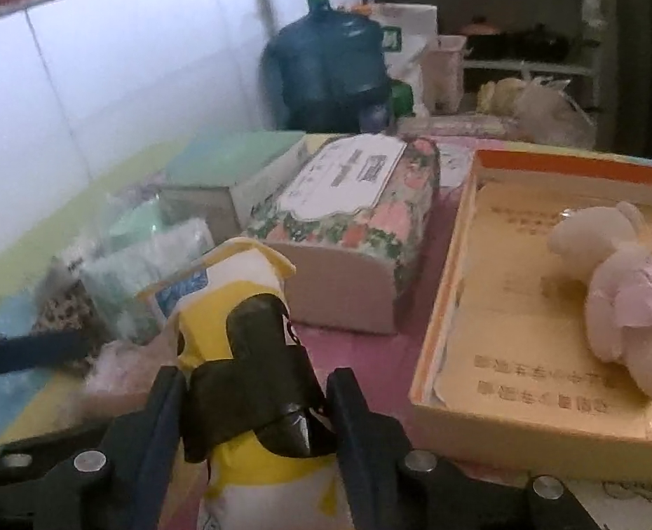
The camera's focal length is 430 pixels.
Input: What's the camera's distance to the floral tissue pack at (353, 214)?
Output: 0.202 meters.
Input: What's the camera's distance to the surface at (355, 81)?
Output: 0.897 meters.
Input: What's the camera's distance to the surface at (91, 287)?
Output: 0.200 meters.
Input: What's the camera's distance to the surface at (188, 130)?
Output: 0.697 meters.
